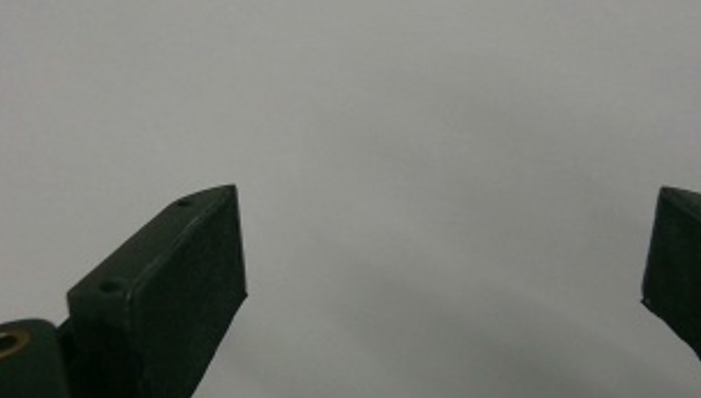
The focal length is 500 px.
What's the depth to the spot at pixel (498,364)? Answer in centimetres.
It's about 12.0 centimetres away.

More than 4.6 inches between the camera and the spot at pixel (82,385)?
no

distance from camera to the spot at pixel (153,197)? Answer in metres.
Estimated at 0.150 metres.

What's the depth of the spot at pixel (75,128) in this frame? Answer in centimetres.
That's 16.6 centimetres.

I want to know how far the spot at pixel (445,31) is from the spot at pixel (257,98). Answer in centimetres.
~7.3 centimetres

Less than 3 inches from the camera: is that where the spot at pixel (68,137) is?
no

